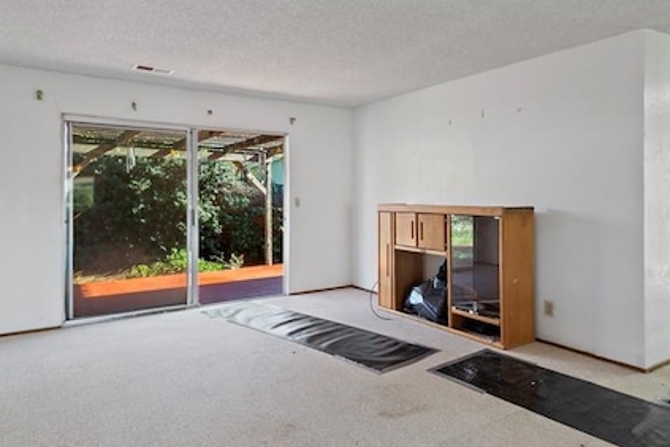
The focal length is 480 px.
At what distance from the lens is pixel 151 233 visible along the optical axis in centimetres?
498

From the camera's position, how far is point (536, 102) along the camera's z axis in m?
4.05

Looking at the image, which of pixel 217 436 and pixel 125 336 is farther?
pixel 125 336

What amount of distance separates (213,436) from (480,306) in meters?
2.55

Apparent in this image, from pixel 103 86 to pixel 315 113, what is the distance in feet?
8.14

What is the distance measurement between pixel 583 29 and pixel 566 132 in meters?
0.81

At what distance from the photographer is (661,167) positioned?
11.3ft

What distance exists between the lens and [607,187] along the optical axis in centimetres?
354

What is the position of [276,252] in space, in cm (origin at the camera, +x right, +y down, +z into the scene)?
(-75, 37, 607)

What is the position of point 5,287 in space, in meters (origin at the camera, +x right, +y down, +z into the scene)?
(-2.93, 0.57, 4.25)

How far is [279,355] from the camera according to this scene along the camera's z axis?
3.71 meters

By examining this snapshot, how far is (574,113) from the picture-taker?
3.76 meters

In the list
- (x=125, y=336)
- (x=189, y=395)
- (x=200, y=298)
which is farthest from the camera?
(x=200, y=298)

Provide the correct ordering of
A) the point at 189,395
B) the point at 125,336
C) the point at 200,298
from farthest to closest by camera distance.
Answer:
the point at 200,298 → the point at 125,336 → the point at 189,395

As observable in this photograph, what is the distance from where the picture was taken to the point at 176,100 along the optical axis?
5.01 metres

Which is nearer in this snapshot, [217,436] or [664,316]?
[217,436]

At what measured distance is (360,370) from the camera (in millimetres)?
3400

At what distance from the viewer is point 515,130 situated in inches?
167

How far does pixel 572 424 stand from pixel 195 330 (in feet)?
10.2

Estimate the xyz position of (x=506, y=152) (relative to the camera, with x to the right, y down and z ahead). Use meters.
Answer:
(1.56, -0.65, 4.34)

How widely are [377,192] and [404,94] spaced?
4.08ft

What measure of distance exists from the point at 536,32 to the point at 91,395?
3.84 m

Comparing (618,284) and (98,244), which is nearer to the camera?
(618,284)
